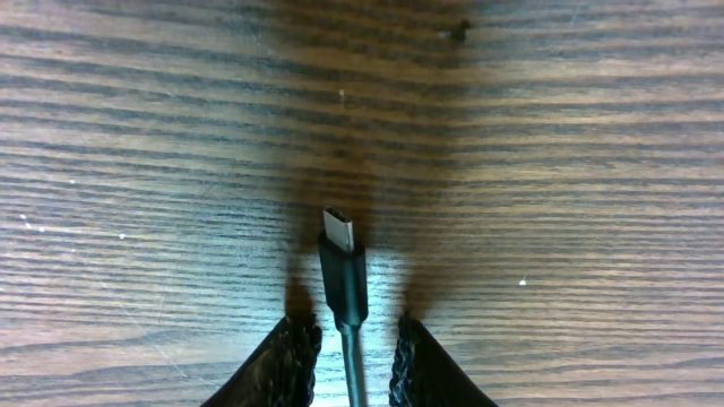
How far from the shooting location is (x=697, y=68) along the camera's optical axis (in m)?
0.07

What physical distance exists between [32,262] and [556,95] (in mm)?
125

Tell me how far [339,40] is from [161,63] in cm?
3.4

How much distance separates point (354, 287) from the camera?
86 millimetres

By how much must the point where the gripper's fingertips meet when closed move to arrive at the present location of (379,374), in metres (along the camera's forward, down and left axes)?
(0.014, 0.017, -0.006)

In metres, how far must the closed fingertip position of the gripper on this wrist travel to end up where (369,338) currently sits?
0.009

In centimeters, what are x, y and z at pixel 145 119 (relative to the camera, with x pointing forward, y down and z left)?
(7.3, -1.7, 4.3)

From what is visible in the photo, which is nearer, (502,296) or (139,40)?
(139,40)

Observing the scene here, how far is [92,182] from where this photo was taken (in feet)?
0.26

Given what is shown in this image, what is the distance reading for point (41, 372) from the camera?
0.354 ft

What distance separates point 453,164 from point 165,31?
0.06 metres

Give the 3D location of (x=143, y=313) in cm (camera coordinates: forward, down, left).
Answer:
(9.7, 3.0, 5.8)

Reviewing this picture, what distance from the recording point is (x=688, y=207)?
0.09 meters

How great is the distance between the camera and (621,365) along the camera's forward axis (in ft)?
0.36

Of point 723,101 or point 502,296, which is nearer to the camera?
point 723,101

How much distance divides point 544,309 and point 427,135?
0.201 ft

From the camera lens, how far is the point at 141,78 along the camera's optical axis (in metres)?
0.07

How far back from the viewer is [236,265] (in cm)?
9.1

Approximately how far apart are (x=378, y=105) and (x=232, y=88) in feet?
0.09

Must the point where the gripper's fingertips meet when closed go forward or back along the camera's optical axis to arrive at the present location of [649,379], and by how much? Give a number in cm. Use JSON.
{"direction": "forward", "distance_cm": 1.9}

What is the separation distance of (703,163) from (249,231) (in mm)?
102

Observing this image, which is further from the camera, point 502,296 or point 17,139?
point 502,296

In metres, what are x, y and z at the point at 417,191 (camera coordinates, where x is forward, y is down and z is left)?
(0.082, -0.002, -0.013)

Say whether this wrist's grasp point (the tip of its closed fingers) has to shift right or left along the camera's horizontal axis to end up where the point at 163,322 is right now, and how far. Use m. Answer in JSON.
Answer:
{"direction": "left", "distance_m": 0.053}

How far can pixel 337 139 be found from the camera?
0.07m
